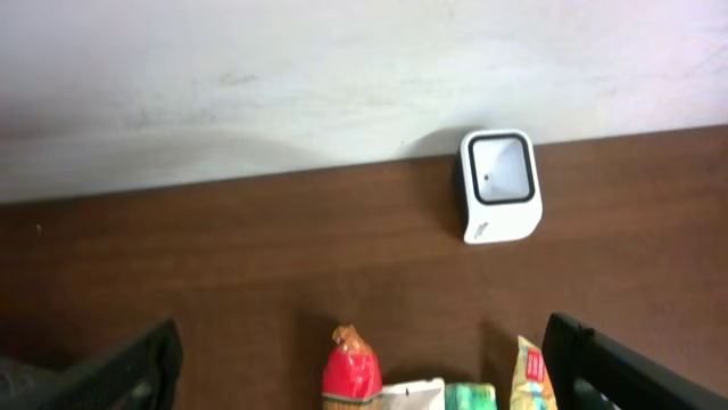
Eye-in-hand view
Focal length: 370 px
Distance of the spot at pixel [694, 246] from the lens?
Approximately 0.48 metres.

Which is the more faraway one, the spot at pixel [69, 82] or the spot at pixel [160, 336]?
The spot at pixel [69, 82] is further away.

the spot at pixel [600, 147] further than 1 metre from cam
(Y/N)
N

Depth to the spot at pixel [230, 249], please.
Close to 0.47 metres.

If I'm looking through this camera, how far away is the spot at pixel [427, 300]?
Estimated at 0.45 metres.

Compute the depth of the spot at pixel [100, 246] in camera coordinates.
About 0.48 metres.

